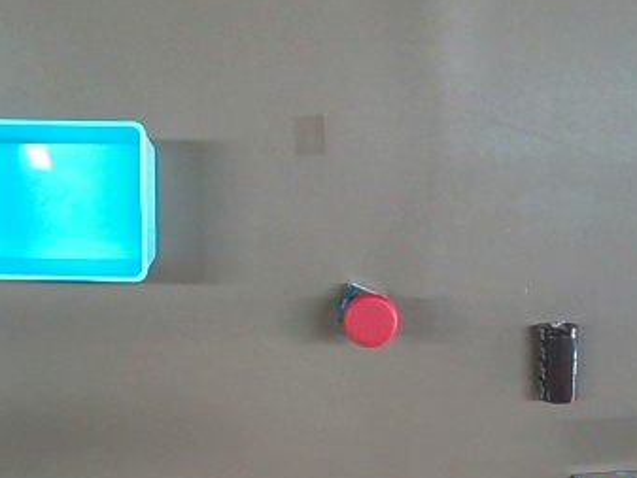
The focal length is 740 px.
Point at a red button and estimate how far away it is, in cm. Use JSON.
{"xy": [371, 316], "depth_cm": 51.3}
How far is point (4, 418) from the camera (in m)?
0.60
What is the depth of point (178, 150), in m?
0.56
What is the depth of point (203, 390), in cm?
59.7
